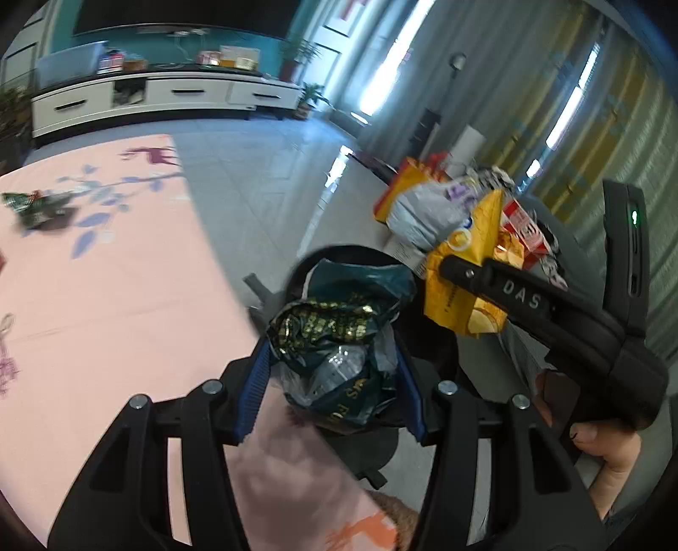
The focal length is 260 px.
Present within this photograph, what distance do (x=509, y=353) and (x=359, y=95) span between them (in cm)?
285.2

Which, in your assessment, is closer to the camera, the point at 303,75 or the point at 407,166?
the point at 407,166

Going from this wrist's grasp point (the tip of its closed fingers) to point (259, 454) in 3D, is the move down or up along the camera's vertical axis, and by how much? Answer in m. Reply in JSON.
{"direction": "down", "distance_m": 0.096}

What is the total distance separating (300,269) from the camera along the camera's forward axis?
27.2cm

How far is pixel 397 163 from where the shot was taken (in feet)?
6.425

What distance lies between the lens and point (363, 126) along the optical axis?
226.7cm

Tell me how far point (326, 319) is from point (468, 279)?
0.089 m

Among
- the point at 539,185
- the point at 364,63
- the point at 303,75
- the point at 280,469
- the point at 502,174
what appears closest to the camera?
the point at 280,469

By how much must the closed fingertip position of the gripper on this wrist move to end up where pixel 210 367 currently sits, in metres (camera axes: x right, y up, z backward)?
(-0.092, -0.040, -0.049)

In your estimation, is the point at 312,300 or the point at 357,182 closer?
the point at 312,300

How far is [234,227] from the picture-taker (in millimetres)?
891

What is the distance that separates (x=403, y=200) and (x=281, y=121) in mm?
1579

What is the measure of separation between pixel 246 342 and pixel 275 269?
64.4 cm

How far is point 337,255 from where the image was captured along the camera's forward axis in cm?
31.7

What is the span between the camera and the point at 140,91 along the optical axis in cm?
102.0

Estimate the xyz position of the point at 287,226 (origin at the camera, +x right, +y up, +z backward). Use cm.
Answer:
(-16.3, 18.5, -101.1)

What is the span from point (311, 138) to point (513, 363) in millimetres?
1953

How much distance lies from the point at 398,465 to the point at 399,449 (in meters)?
0.048

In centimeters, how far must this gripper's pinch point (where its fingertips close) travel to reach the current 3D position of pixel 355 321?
3.3

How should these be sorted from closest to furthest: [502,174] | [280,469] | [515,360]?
[280,469]
[515,360]
[502,174]

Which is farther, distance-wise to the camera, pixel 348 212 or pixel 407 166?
pixel 348 212

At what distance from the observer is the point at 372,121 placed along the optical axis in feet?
6.444

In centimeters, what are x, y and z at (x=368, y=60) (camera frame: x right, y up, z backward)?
(42.3, 223.8, -204.0)

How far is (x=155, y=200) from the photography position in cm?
26.7

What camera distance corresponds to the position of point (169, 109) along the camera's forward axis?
124.3 cm

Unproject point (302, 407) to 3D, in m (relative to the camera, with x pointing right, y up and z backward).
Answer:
(-0.011, -0.054, -0.095)

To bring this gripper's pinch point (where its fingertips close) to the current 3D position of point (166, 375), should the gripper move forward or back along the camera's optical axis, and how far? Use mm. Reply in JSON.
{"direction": "forward", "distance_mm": 29}
